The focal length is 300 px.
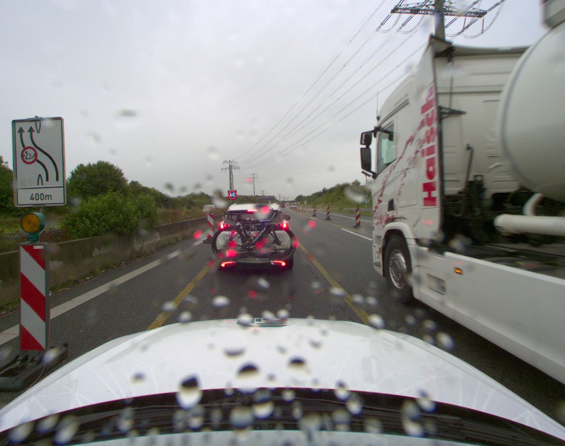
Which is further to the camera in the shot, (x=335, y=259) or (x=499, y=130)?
(x=335, y=259)

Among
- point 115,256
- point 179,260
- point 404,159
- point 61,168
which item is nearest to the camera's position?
point 404,159

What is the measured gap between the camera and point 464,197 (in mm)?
3255

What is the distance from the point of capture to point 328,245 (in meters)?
11.3

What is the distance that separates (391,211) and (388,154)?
97cm

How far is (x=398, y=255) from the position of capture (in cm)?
488

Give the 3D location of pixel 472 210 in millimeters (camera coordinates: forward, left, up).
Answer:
(3546, -2075, 148)

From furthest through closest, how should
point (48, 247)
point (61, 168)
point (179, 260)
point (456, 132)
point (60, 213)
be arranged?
1. point (60, 213)
2. point (179, 260)
3. point (61, 168)
4. point (456, 132)
5. point (48, 247)

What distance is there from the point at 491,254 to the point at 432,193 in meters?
0.87

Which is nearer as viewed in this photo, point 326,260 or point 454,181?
point 454,181

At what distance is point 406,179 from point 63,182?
7.15m

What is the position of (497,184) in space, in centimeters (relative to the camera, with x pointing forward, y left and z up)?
(359, -238, 43)

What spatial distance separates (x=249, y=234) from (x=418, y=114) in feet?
11.8

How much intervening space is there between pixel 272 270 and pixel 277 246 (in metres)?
0.68

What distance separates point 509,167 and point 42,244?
198 inches

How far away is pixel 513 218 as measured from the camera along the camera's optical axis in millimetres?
3548

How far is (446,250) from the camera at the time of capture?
12.4 ft

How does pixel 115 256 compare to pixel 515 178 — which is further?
pixel 115 256

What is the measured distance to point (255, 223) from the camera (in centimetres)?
624

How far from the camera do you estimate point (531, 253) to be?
340 centimetres

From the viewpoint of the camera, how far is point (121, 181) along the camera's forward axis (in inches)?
2533

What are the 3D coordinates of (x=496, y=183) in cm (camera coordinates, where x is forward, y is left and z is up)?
(363, -240, 45)

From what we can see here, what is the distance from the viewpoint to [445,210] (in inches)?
141
